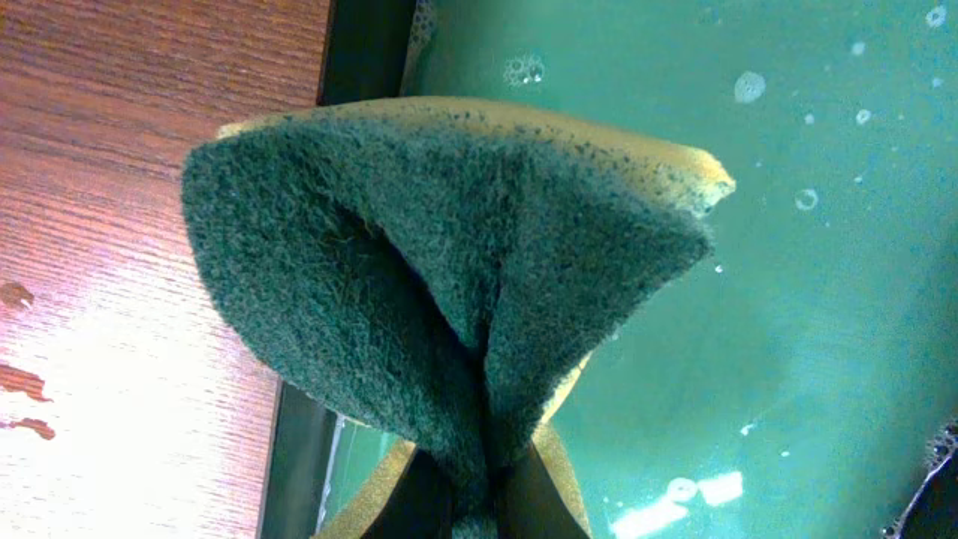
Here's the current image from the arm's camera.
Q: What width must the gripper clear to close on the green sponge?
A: 50 mm
